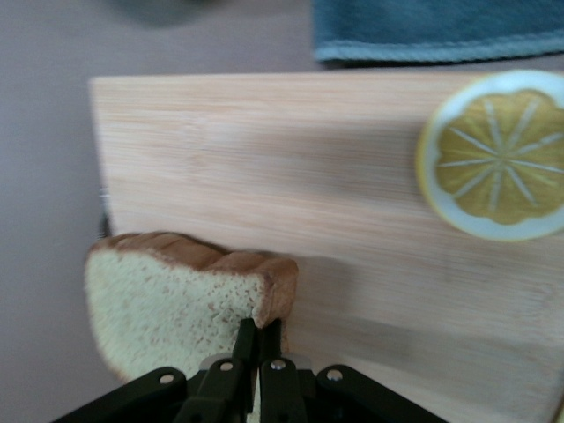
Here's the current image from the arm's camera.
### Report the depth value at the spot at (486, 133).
Around 0.118 m

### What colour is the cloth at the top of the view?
Dark blue-teal

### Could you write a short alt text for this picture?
A black gripper reaches a slice of bread on a wooden board, with a lemon slice and a folded cloth nearby.

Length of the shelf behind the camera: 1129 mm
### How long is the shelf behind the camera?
The shelf behind the camera is 1129 mm long.

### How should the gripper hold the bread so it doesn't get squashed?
Gently, with a light squeeze

